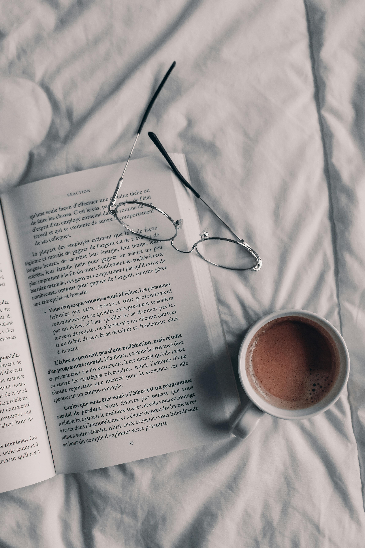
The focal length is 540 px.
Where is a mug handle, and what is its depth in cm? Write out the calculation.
Location: (247, 421)
Edges: (236, 436), (256, 407)
Size in the image = √((256 − 236)² + (436 − 407)²) = 35 px
True size ≈ 2.6 cm
Distance from the camera = focal length × true size / size in the image = 540 × 2.6 / 35 = 40.1 cm
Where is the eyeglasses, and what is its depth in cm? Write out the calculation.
Location: (171, 227)
Edges: (126, 161), (253, 270)
Size in the image = √((253 − 126)² + (270 − 161)²) = 167 px
True size ≈ 13.2 cm
Distance from the camera = focal length × true size / size in the image = 540 × 13.2 / 167 = 42.7 cm
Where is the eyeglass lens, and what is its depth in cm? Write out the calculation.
Location: (226, 253)
Edges: (196, 245), (256, 262)
Size in the image = √((256 − 196)² + (262 − 245)²) = 62 px
True size ≈ 5.0 cm
Distance from the camera = focal length × true size / size in the image = 540 × 5.0 / 62 = 43.5 cm
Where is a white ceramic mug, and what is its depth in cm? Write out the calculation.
Location: (264, 405)
Edges: (232, 433), (336, 329)
Size in the image = √((336 − 232)² + (433 − 329)²) = 147 px
True size ≈ 10.8 cm
Distance from the camera = focal length × true size / size in the image = 540 × 10.8 / 147 = 39.7 cm
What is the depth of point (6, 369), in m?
0.413
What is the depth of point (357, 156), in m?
0.435
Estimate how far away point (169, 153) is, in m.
0.434
